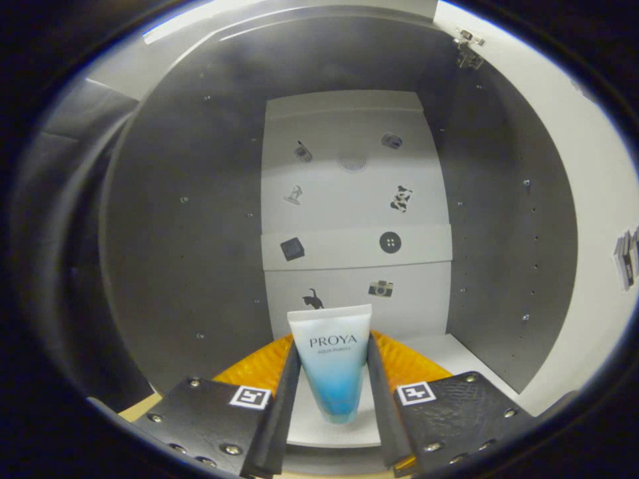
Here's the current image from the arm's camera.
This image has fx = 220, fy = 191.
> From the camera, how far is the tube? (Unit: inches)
About 4.5 inches.
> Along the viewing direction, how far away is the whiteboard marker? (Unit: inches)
This photo doesn't show any whiteboard marker.
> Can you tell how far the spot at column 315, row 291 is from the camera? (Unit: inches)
About 16.1 inches.
